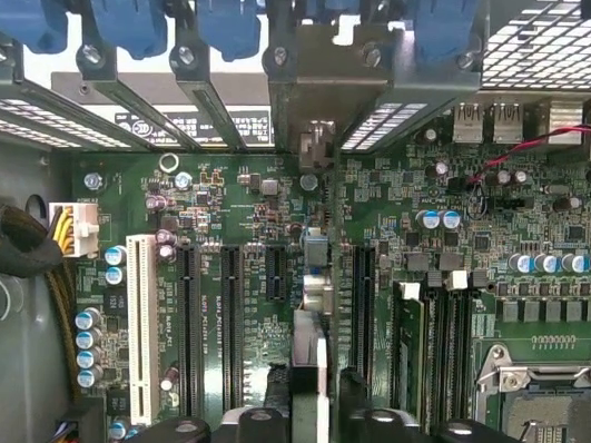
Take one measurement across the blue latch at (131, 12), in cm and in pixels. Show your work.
Physical size ≈ 1.3 cm
Edge pixels: (96, 19), (163, 7)
Size in the image = √((163 - 96)² + (19 - 7)²) = 68 px
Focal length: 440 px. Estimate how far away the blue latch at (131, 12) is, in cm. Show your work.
Distance from the camera = focal length · physical size / size in the image = 440 · 1.3 / 68 = 8.4 cm
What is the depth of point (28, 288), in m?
0.18
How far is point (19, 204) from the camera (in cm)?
17.5
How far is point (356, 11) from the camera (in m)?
0.09
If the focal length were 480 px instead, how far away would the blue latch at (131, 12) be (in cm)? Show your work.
Distance from the camera = focal length · physical size / size in the image = 480 · 1.3 / 68 = 9.2 cm
